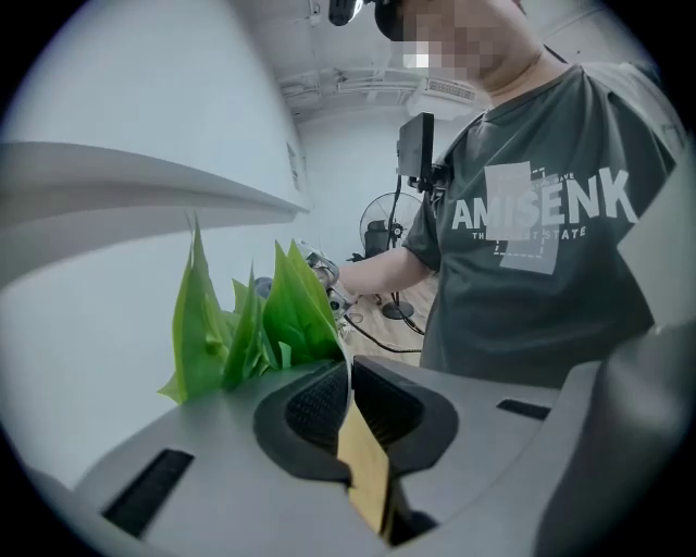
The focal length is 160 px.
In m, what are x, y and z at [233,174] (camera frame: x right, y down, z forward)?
(-0.466, -0.418, 0.512)

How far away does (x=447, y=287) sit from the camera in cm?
19.1

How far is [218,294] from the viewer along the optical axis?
1.861 ft

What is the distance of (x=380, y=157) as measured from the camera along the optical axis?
2163 mm

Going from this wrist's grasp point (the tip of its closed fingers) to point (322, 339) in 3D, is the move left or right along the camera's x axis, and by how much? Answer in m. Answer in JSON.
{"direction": "left", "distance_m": 0.026}

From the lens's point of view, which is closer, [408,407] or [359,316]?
[408,407]

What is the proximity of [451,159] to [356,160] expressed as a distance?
259.3cm

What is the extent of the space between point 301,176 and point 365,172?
967 millimetres

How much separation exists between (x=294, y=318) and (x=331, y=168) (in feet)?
8.978

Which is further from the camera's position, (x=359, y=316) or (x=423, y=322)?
(x=359, y=316)

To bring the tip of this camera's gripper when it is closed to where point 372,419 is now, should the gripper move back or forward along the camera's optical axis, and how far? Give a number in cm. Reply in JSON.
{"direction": "back", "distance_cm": 2.6}

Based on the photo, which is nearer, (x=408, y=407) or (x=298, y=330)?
(x=408, y=407)

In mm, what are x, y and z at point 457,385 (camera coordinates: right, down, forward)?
(47, 47, 55)

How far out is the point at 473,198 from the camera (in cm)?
14.7

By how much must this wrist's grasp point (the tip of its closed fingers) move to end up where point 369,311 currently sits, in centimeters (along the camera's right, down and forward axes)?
(26.7, 40.7, 207.9)

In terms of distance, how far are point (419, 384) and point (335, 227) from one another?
2.602 meters

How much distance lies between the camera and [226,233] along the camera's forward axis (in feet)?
2.216

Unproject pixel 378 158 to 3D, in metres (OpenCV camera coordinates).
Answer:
(0.461, -1.850, 2.168)

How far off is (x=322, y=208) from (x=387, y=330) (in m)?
1.991

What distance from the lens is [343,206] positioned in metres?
2.410

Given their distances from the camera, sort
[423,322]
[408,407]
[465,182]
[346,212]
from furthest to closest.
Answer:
[346,212]
[423,322]
[465,182]
[408,407]

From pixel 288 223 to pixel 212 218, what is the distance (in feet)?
3.891

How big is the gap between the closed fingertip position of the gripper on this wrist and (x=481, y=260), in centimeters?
15.7

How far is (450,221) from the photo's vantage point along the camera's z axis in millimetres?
183

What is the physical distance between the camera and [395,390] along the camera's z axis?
0.066m

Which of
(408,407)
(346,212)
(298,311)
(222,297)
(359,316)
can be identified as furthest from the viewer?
(346,212)

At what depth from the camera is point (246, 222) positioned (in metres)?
0.867
